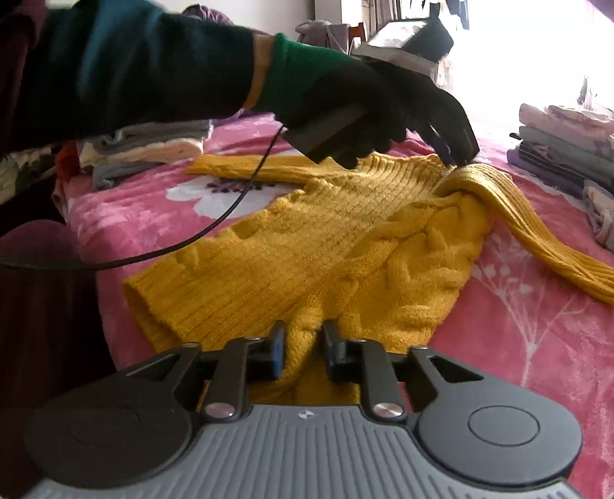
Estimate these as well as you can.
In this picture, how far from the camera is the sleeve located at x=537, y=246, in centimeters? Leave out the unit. 18.6
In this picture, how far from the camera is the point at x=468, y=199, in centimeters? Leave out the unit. 21.9
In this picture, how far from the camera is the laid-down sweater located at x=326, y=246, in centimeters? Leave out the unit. 22.4
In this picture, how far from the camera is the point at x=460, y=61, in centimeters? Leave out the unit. 227.4
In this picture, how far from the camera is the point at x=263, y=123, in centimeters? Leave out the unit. 70.8
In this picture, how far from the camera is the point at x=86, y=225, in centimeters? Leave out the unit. 30.5
